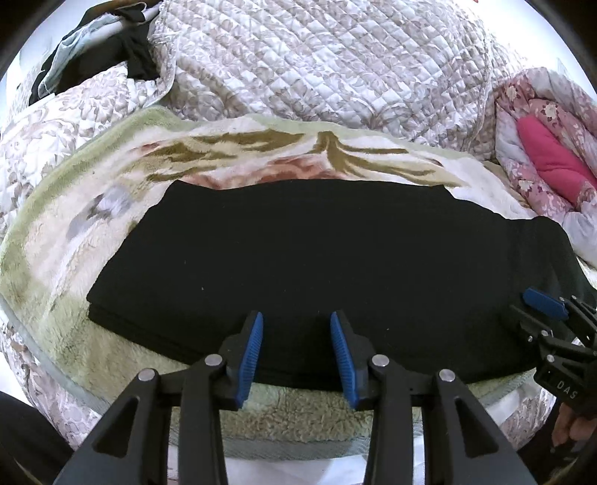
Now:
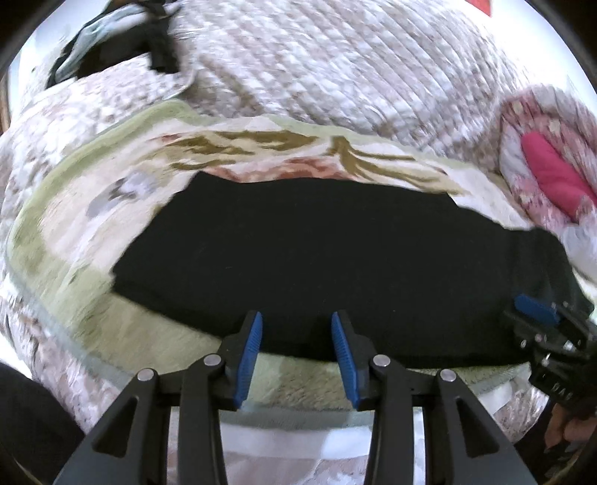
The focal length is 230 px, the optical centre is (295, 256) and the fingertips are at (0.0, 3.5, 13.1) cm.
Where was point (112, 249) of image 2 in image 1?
[88, 272]
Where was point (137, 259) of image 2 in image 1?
[115, 281]
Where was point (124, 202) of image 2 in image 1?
[99, 221]
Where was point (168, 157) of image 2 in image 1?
[146, 168]
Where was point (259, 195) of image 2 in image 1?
[243, 200]
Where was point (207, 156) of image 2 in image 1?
[186, 164]
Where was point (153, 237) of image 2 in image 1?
[130, 256]
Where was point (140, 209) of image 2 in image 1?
[116, 227]
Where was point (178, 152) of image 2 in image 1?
[156, 162]
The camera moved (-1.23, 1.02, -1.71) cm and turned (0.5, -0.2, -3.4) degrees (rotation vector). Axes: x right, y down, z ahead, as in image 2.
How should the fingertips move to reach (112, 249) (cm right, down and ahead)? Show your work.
Match in image 1: (88, 272)
Lens distortion: too large to triangulate
Estimated depth: about 13.7 cm
Right of the camera: about -14.2 cm
Down from the camera: about -0.6 cm
Offset = (right, down, depth) - fingertips = (-14.2, -0.6, 13.7) - (0.0, 3.5, 13.1) = (-14.2, -4.1, 0.6) cm
Between the fingers? no
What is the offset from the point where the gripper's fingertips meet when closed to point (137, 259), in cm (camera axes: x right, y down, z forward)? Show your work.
Match in image 1: (115, 281)
Lens distortion: too large to triangulate
Estimated depth: about 13.9 cm
Right of the camera: about -11.4 cm
Down from the camera: about 0.2 cm
Offset = (right, down, depth) - fingertips = (-11.4, 0.2, 13.9) - (0.0, 3.5, 13.1) = (-11.4, -3.3, 0.8) cm
Between the fingers? no
